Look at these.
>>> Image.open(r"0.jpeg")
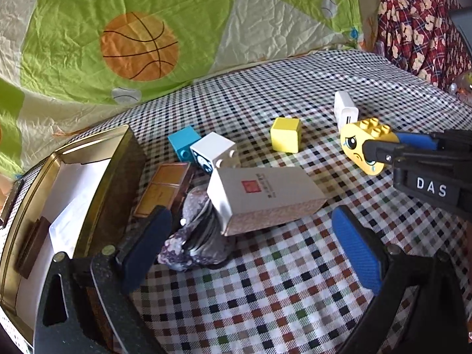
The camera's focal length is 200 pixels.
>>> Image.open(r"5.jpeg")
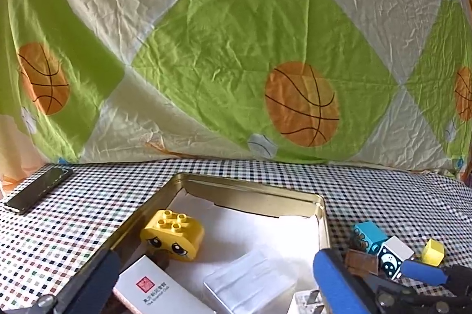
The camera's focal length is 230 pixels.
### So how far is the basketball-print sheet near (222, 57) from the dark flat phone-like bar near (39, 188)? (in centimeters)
41.4

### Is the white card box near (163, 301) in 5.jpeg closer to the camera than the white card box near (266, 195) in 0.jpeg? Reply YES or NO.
NO

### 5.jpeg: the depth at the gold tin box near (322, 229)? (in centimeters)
23.3

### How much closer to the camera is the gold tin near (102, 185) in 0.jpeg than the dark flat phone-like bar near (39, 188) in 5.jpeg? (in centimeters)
20.8

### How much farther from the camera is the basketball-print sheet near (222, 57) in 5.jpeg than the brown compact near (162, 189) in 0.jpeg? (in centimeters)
16.9

